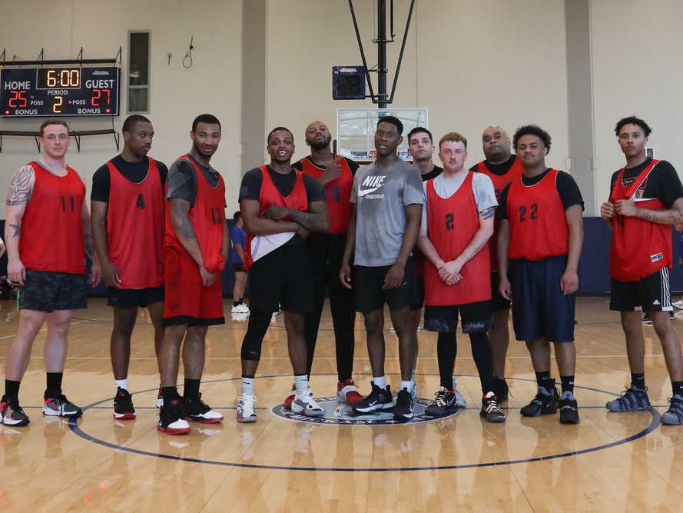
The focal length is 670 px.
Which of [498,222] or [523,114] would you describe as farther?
[523,114]

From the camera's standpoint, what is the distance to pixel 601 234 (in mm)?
15097

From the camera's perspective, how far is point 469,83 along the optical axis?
598 inches

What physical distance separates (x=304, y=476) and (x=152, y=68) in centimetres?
1412

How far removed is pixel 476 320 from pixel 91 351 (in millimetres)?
4880

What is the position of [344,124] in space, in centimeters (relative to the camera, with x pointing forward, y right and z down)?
(1241, 6, -242)

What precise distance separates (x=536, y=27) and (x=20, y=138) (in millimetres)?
12032

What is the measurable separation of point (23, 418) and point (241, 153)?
39.0ft

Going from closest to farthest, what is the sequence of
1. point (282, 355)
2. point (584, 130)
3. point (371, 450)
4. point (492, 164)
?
point (371, 450)
point (492, 164)
point (282, 355)
point (584, 130)

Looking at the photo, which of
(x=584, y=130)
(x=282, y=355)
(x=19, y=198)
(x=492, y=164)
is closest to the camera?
(x=19, y=198)

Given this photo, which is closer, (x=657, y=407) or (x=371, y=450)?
(x=371, y=450)

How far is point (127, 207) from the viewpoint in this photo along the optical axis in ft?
13.6

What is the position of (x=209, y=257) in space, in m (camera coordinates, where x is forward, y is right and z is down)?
(4.02, -0.79, 0.00)

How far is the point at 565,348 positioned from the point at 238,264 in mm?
9070

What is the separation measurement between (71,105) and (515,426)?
1380cm

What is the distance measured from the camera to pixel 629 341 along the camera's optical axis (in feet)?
14.3

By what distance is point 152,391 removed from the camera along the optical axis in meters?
5.12

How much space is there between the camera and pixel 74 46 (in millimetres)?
15426

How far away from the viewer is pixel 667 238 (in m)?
4.24

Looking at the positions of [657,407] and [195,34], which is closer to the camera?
[657,407]

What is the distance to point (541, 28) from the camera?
49.6 ft

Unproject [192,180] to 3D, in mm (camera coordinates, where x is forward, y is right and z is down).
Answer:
(3978, -880, -449)

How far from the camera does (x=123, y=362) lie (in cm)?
423
